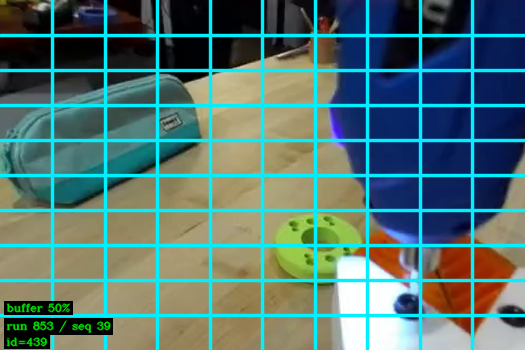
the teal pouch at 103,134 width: 9.6 cm
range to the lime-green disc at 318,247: 41.3 cm
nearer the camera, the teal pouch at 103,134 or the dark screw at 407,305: the dark screw
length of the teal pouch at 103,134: 21.5 cm
